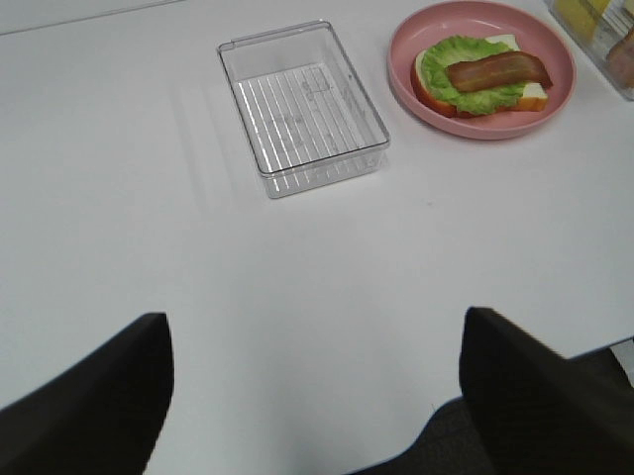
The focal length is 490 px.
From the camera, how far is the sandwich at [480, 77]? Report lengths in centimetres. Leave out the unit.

53.6

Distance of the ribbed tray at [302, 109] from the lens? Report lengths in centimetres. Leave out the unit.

55.6

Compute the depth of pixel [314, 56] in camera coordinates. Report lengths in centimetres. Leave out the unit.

58.9

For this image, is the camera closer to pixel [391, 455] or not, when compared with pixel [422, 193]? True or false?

true

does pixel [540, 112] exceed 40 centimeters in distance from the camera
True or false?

true

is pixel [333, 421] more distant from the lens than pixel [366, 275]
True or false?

false

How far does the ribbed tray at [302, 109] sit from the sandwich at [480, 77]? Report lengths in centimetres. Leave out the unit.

19.8

